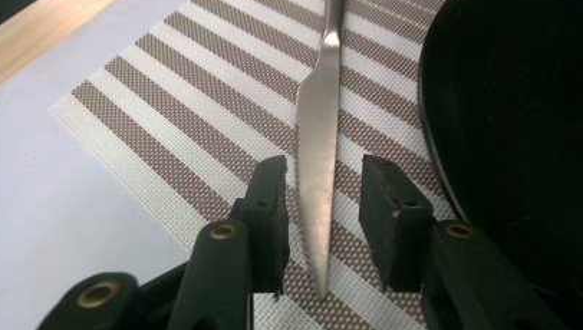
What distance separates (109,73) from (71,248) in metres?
0.099

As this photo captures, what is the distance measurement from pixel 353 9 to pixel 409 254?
0.152m

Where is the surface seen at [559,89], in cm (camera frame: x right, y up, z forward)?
(11.5, 3.2, 13.1)

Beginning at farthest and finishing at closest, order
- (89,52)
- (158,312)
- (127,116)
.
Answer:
(89,52)
(127,116)
(158,312)

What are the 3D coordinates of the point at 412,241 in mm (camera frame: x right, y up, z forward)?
(28, -18, 72)

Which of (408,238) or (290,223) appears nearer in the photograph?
(408,238)

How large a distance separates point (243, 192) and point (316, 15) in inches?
4.48

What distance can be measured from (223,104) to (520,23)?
0.484 feet

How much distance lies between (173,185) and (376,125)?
3.84 inches

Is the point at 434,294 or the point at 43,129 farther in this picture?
the point at 43,129

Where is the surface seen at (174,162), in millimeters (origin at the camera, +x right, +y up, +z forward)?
(-55, 1, 148)

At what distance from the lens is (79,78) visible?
180 mm

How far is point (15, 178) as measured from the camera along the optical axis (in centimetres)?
15.5

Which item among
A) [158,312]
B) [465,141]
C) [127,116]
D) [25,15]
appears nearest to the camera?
[158,312]

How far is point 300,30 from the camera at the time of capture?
0.175 meters

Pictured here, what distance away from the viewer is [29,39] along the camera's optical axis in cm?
23.3

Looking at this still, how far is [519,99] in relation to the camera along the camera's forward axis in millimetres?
130

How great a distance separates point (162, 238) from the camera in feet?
0.435

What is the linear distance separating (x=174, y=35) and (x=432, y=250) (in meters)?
0.183

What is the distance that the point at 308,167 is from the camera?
13.8 centimetres

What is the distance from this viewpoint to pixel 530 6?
5.73 inches

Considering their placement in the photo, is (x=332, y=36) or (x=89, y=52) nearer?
(x=332, y=36)

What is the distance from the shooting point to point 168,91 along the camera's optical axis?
16.8cm
